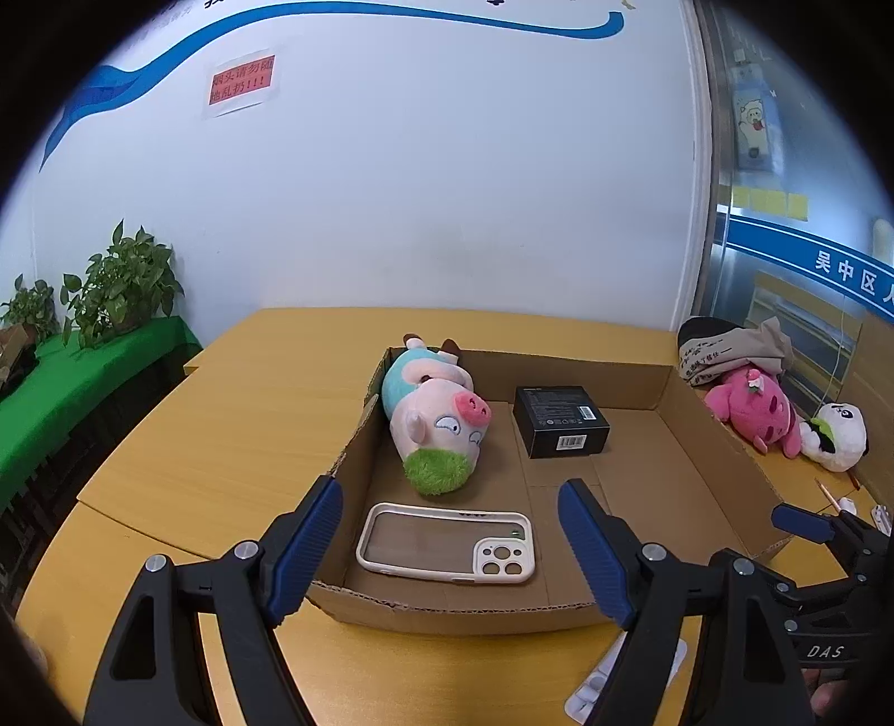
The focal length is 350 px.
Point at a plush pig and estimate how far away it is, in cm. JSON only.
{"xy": [439, 419], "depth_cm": 31.4}
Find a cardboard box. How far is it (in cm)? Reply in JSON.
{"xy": [671, 472], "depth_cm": 36.8}
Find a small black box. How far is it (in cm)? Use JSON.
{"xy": [560, 422], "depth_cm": 38.6}
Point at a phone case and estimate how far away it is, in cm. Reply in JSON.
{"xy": [423, 543], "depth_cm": 28.2}
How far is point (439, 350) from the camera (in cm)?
44.4
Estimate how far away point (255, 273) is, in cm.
85.0
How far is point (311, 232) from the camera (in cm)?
80.5
